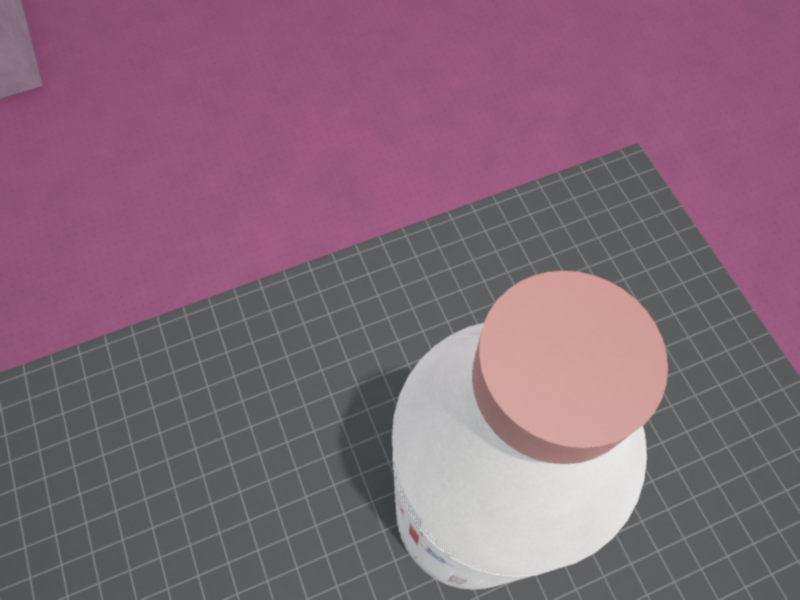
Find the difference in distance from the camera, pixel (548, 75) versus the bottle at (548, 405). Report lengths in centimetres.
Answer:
109.6
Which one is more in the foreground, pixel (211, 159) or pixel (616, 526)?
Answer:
pixel (616, 526)
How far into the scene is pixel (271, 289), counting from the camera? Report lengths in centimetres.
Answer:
31.8
